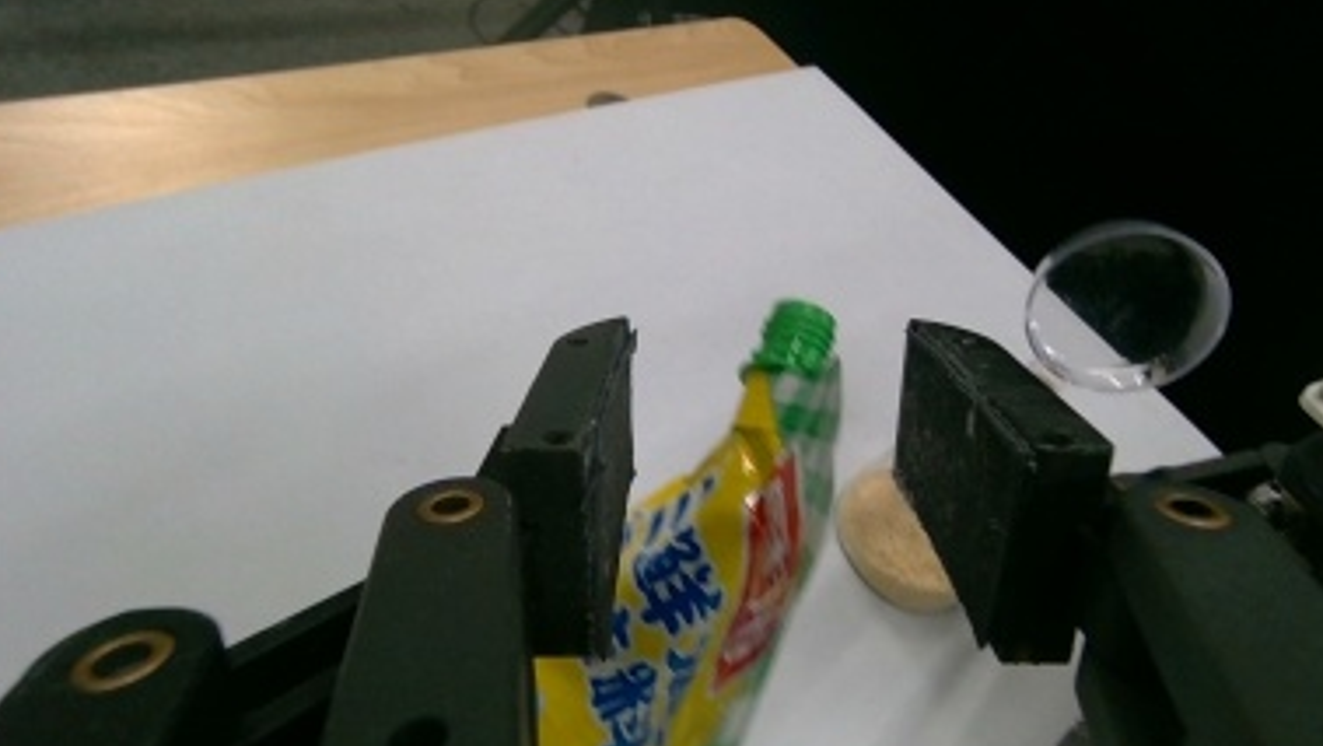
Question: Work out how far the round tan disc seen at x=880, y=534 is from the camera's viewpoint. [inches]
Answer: I'd say 14.7 inches.

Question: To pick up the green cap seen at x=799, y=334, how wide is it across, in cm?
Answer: That'd be about 1.5 centimeters.

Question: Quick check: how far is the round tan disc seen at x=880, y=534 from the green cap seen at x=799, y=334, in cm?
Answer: Looks like 22.9 centimeters.

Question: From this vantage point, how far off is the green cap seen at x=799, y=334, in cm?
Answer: Approximately 17.2 centimeters.

